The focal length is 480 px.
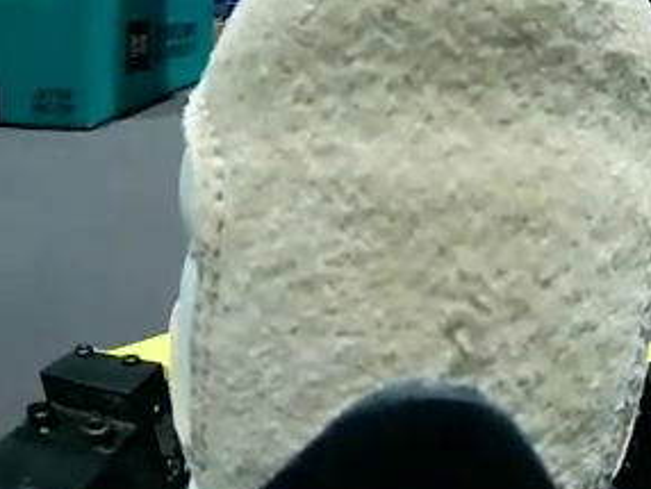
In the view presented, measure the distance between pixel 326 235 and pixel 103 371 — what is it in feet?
0.175

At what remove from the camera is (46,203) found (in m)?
0.258

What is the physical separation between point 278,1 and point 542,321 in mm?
44

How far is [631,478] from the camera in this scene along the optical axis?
69 mm

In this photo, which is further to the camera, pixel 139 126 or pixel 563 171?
pixel 139 126

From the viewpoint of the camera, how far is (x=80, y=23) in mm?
364

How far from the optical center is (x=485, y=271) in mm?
47

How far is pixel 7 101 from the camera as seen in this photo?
15.74 inches

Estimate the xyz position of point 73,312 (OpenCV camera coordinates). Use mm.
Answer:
(-99, 30, 170)

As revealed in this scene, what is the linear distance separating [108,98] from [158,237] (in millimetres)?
274

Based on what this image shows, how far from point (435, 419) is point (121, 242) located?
210 mm

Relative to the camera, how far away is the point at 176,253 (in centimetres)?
21.9

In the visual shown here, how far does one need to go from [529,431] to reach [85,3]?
454mm

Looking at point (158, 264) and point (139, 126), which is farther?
point (139, 126)

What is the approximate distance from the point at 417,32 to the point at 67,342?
0.530 feet

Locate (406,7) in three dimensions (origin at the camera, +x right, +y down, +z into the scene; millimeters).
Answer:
(8, -23, 43)

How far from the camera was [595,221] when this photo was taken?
0.150 ft

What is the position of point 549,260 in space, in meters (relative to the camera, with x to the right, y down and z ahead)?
(0.023, 0.002, 0.046)

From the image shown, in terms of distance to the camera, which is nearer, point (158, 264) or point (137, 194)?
point (158, 264)

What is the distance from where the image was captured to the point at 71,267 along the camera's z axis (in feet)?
0.653

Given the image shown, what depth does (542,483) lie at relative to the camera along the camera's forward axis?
4.7 cm

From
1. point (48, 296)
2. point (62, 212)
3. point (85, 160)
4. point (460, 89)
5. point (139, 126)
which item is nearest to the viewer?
point (460, 89)

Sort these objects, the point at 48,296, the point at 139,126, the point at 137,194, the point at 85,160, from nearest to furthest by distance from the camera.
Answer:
the point at 48,296 < the point at 137,194 < the point at 85,160 < the point at 139,126
